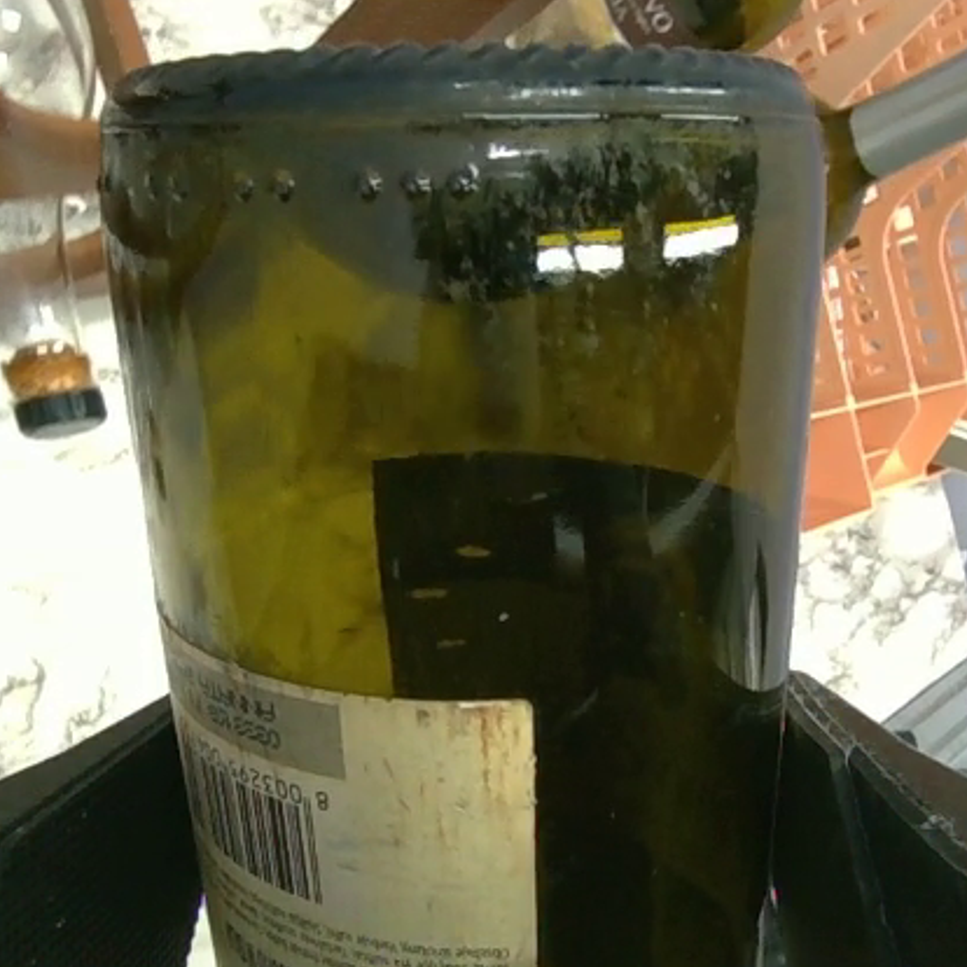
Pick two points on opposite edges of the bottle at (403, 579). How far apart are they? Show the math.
Real span ≈ 6.2 cm
Edges: (156, 577), (793, 583)
Span in the image = √((793 - 156)² + (583 - 577)²) = 637 px
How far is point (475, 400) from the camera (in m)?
0.08
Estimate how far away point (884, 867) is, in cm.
9.4
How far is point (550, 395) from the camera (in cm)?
7.9
